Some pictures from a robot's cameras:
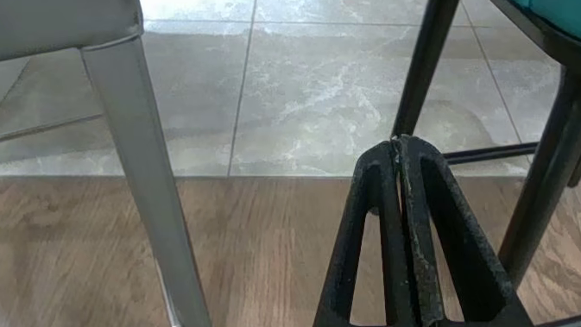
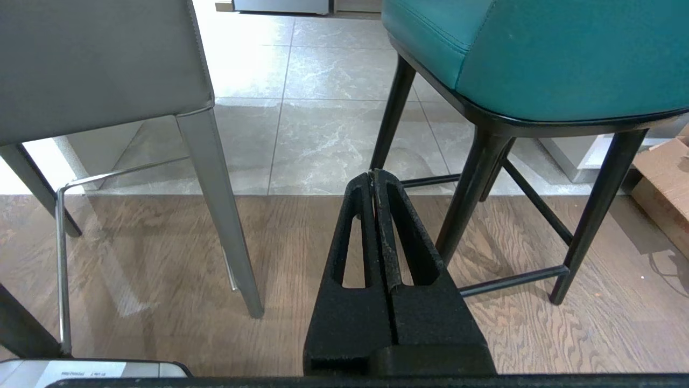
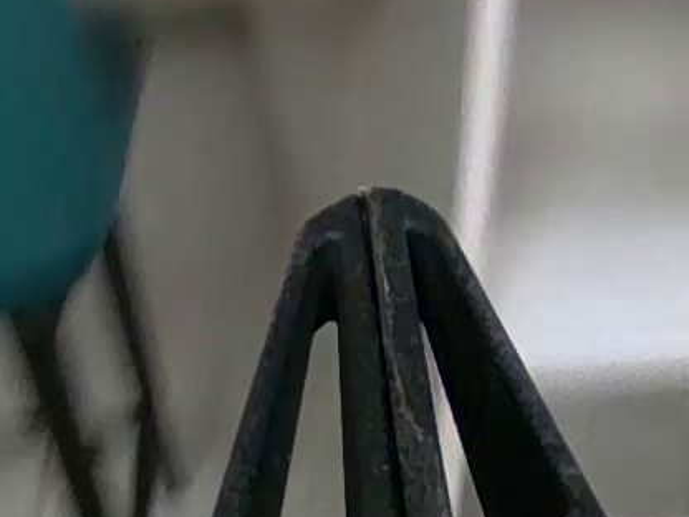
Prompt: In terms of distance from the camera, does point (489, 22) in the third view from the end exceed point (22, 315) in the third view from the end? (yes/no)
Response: Yes

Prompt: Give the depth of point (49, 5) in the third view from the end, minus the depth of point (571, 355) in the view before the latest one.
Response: -35.3 centimetres

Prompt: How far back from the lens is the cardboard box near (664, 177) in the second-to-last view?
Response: 94.7 centimetres

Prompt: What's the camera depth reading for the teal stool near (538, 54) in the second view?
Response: 34.4 centimetres

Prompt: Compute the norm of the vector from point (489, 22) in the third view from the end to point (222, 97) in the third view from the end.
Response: 76.6 centimetres

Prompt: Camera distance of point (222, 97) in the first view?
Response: 126.9 centimetres

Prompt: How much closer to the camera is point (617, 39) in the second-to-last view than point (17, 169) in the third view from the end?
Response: 78.5 centimetres

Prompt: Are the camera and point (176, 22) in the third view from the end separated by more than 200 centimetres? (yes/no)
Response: No

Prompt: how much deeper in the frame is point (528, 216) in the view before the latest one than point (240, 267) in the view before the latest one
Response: 42.1 centimetres

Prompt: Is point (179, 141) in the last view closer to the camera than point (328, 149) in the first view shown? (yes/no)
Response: No

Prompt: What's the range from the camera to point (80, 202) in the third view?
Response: 61.5 centimetres

